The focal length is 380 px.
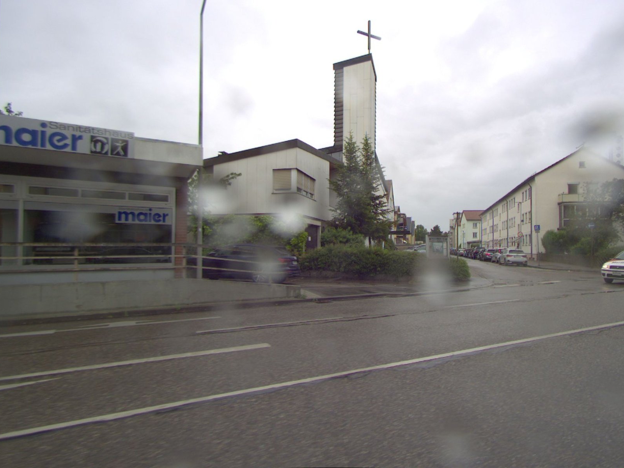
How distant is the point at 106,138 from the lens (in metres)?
9.75

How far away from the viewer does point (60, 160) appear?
34.1 ft

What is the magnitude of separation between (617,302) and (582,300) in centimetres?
74

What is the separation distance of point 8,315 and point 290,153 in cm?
1606

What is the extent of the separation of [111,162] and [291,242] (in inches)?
384

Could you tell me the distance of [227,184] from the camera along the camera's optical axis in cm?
2361

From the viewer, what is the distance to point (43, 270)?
1044cm

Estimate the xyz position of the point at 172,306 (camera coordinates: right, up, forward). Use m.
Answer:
(-3.50, -1.76, 9.88)

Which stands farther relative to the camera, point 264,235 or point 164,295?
point 264,235

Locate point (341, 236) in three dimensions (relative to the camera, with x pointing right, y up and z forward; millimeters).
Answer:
(1721, -139, 22028)

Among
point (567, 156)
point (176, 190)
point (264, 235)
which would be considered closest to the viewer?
point (176, 190)

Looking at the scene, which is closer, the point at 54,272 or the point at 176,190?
the point at 54,272

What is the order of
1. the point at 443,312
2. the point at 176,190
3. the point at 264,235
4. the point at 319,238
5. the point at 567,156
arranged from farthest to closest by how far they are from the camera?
the point at 567,156 > the point at 319,238 > the point at 264,235 > the point at 176,190 > the point at 443,312

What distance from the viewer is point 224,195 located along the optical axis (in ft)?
77.8

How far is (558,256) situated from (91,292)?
3634 centimetres

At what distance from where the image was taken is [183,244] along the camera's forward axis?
11.9m

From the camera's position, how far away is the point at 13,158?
10079 millimetres

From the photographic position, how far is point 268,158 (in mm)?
22888

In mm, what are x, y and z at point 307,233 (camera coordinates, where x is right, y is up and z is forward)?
(-244, 10, 20553)

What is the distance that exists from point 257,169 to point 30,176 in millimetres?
13505

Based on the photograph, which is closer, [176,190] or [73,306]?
[73,306]

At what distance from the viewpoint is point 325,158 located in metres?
29.1

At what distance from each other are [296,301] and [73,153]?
687 cm
